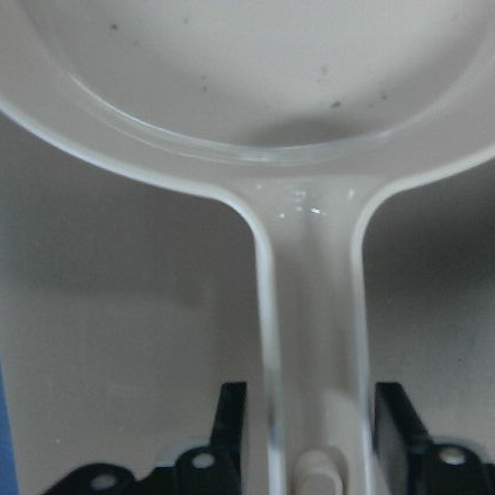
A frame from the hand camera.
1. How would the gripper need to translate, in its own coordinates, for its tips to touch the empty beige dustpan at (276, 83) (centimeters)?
1 to the left, then 10 up, then 7 forward
